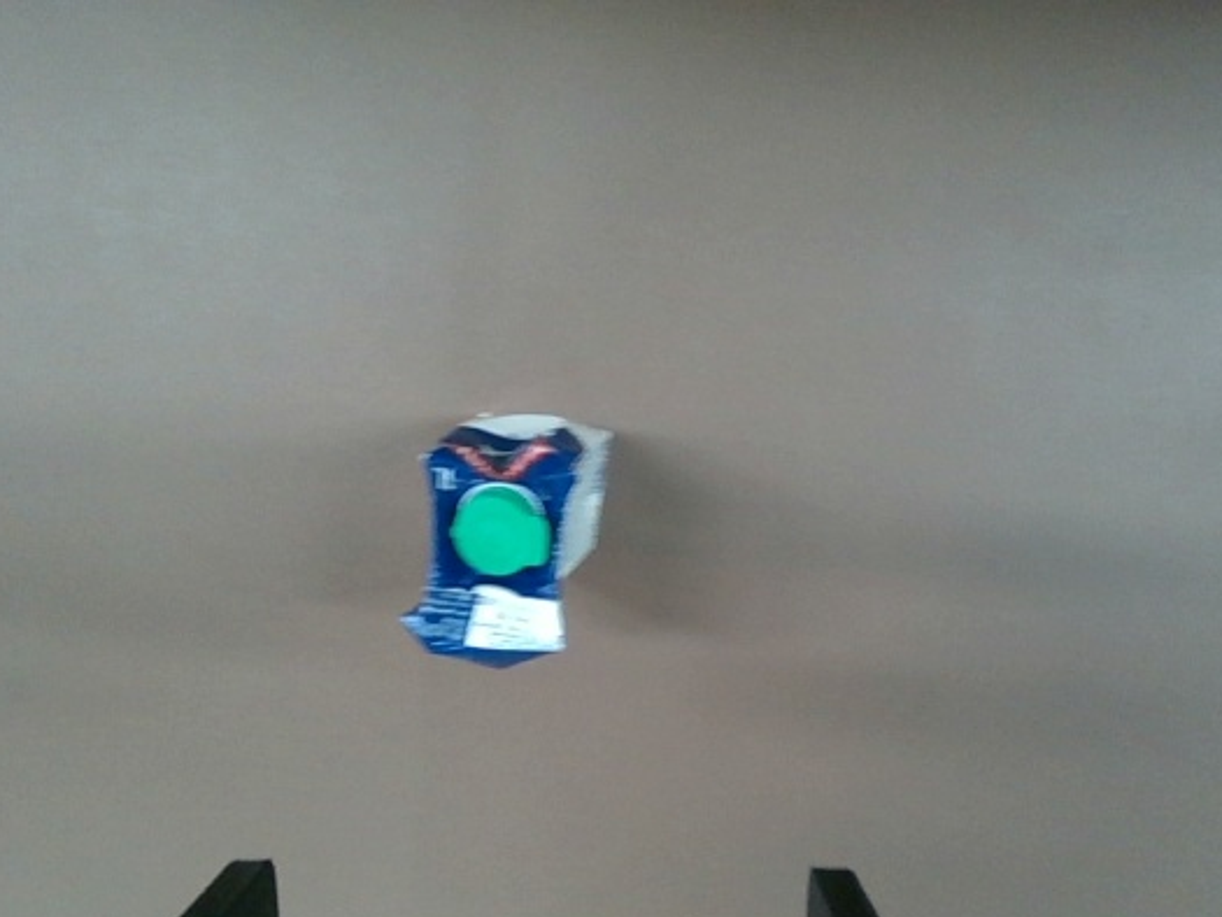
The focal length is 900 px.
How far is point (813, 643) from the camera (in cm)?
53.9
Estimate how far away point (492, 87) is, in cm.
47.6
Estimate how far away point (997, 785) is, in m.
0.56
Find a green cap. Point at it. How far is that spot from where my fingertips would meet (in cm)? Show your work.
Where the fingertips would meet: at (551, 890), depth ~ 16.4 cm
Green cap: at (499, 529), depth ~ 33.6 cm
Forward = object depth - fingertip depth = 33.6 - 16.4 = 17.2 cm
Right of the fingertips ~ -3.1 cm
Down from the fingertips ~ -7.2 cm
Total distance = sqrt(forward**2 + right**2 + down**2) = sqrt(17.2**2 + (-3.1)**2 + (-7.2)**2) = 18.9 cm
